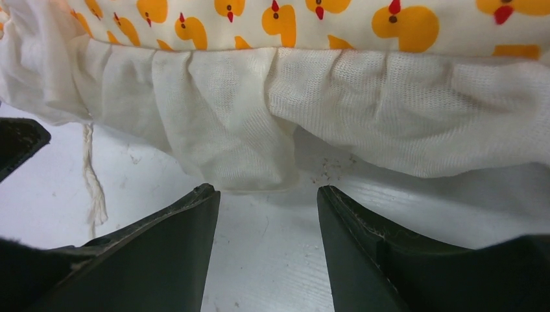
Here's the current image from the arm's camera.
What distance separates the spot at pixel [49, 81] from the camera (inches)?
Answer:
6.3
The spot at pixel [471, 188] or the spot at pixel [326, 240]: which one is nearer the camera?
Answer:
spot at pixel [326, 240]
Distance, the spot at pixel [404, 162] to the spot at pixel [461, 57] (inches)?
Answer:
1.7
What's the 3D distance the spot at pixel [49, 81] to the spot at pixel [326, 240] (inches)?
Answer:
6.9
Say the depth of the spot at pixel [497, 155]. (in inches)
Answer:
3.1
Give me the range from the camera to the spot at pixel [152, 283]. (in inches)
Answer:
2.8
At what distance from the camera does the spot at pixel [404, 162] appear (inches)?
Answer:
4.1
